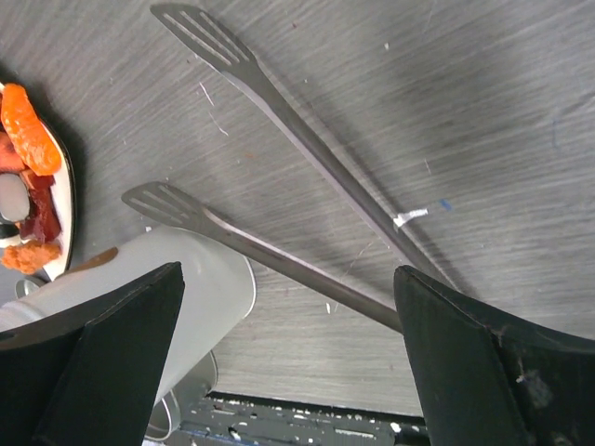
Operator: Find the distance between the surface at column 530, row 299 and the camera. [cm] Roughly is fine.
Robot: 19
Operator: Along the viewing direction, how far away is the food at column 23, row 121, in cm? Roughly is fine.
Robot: 32
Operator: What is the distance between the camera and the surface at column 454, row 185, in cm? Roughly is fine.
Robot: 19
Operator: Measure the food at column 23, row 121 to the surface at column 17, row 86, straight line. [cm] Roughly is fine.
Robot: 3
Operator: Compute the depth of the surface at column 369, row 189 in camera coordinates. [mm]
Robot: 211
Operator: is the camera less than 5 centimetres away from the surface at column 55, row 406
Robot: No.
